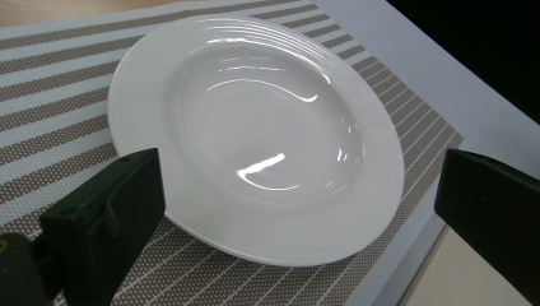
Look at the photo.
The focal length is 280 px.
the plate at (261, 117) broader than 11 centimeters Yes.
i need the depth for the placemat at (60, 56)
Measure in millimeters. The placemat at (60, 56) sits about 205 millimeters away.
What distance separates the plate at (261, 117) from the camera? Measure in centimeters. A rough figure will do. It's about 23 centimeters away.
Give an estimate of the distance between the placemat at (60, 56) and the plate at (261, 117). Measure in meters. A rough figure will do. Around 0.16 meters, point to point.
